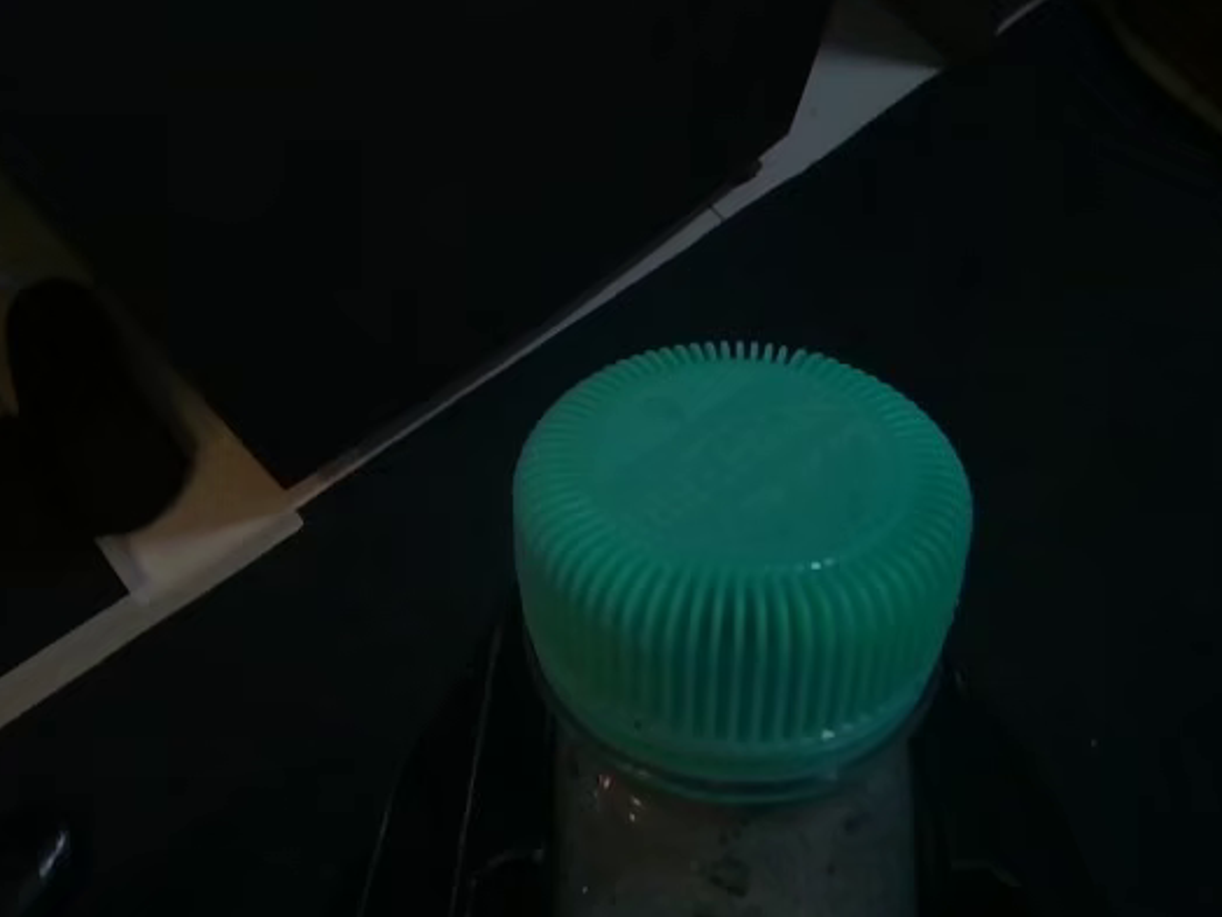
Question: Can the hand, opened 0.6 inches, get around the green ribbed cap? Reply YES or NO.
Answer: NO.

